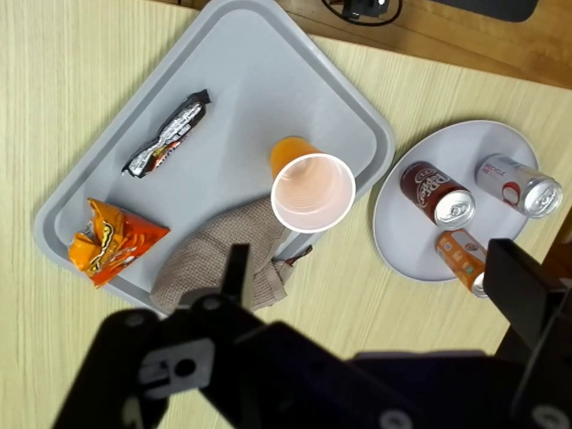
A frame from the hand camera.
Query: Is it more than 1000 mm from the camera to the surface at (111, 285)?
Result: nope
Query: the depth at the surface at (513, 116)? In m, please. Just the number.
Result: 0.610
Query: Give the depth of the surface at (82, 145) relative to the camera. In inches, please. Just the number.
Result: 20.2
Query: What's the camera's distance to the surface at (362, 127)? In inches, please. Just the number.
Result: 22.4
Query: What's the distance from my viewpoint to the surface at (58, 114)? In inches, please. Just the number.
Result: 19.4
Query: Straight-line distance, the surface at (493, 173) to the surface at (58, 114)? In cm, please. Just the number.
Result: 55.8
